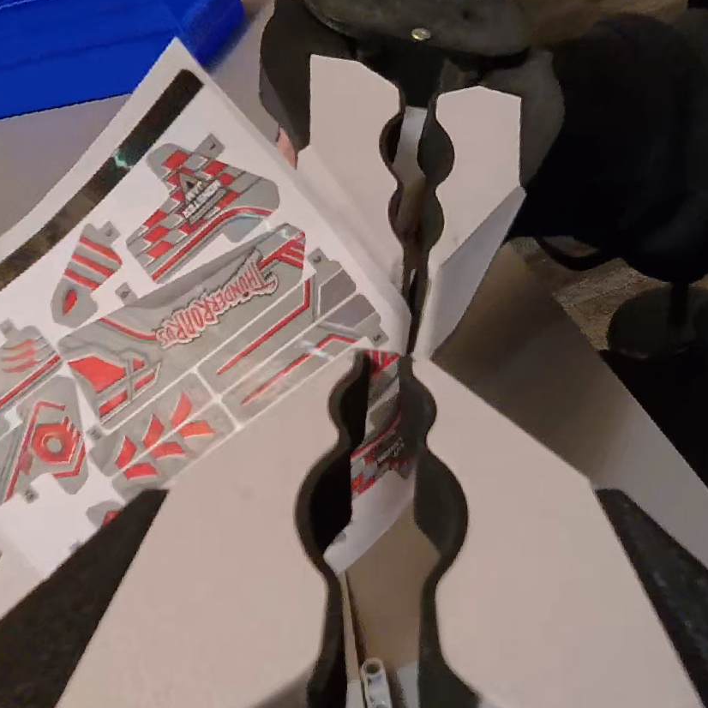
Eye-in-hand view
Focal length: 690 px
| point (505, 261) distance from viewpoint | 0.374 metres |
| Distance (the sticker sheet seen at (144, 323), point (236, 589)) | 0.089 metres |
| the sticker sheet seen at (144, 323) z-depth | 0.155 metres |
